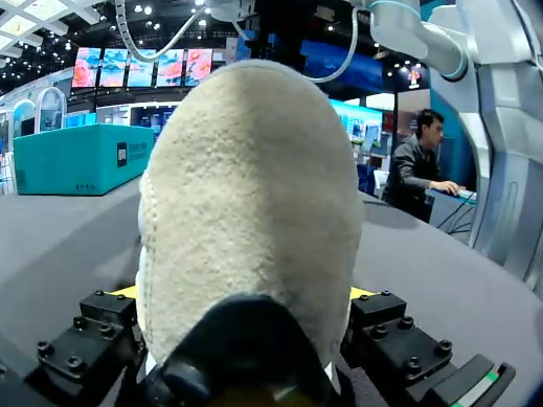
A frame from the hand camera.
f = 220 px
From the camera's point of view, is the point at <89, 197> or the shoe at pixel <254, 194> farther away? Reply in plain English. -> Between the shoe at pixel <254, 194> and the point at <89, 197>, the greater distance from the camera belongs to the point at <89, 197>.
Report the depth value at the point at <91, 164>. Give it in inches. Reply in plain English. -> The distance between the lens and the point at <91, 164> is 12.1 in.
How far is the point at <368, 116> from me, looking through this camera? Give it in inches. Reply in plain English. -> The point at <368, 116> has a depth from the camera of 98.1 in.
Tell me how far into the scene the point at <122, 55> sits, measured from the camera. Give it in inches. Reply in plain English. -> The range from the camera to the point at <122, 55> is 139.7 in.
